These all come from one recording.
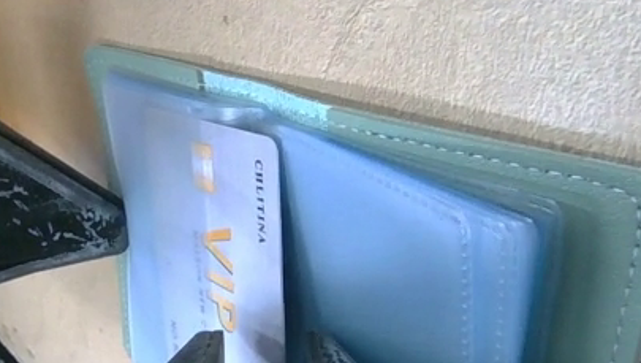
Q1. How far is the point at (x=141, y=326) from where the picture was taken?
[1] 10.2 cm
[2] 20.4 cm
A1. [2]

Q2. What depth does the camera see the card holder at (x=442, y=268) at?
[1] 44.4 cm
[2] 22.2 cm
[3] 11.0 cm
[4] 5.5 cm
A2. [3]

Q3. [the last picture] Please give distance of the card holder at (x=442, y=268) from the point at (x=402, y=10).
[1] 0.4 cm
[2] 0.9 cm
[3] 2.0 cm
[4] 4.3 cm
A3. [4]

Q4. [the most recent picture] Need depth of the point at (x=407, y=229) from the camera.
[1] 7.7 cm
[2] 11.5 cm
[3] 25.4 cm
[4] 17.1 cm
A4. [2]

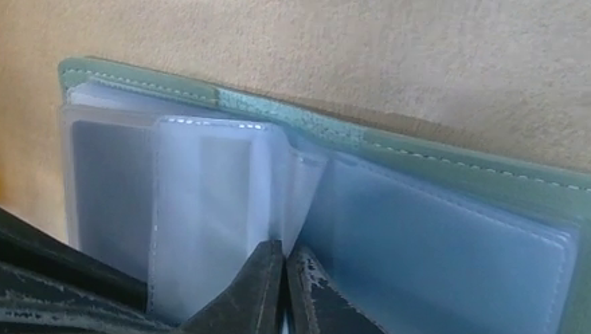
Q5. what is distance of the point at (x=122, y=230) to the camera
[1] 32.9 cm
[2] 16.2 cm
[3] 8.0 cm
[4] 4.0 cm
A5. [2]

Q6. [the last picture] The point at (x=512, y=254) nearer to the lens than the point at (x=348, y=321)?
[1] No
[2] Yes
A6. [1]

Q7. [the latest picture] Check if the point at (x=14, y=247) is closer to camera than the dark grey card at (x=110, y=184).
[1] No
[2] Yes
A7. [2]

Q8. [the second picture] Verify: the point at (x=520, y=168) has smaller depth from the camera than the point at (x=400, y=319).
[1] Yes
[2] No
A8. [1]

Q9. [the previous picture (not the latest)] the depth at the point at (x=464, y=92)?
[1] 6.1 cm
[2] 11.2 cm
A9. [2]

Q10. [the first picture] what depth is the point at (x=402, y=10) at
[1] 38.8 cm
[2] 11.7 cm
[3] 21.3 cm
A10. [2]

